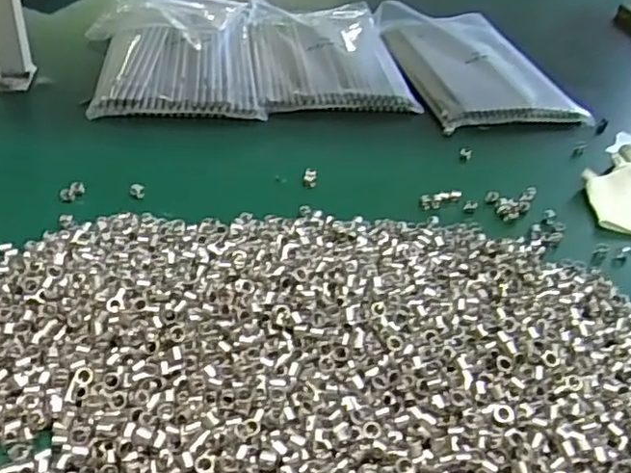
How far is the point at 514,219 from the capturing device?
600mm

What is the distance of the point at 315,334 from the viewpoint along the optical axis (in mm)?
429

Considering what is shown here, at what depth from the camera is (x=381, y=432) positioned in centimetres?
38.2

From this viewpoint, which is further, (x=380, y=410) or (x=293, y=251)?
(x=293, y=251)

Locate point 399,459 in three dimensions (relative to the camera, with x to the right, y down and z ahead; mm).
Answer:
(48, 127, 372)

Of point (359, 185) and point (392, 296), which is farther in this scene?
point (359, 185)

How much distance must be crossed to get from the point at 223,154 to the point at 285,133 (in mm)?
77

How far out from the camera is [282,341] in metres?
0.42

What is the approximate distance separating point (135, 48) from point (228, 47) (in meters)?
0.12

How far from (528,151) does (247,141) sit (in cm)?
30.8

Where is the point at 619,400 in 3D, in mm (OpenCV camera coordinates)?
(194, 104, 415)

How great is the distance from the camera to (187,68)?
77.0cm

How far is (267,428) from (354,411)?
52 millimetres

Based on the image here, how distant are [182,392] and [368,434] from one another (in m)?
0.11

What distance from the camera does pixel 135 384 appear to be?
39.7 centimetres

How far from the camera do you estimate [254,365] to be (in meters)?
0.40

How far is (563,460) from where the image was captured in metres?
0.36

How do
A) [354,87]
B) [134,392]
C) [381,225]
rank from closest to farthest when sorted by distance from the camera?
[134,392], [381,225], [354,87]

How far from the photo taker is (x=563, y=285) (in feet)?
1.65

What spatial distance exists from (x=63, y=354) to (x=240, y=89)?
1.365 feet

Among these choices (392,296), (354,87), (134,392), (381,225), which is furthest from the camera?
(354,87)

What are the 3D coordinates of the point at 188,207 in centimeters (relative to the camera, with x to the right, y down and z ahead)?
(-11.1, -2.5, 57.4)

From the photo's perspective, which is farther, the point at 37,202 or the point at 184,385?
the point at 37,202
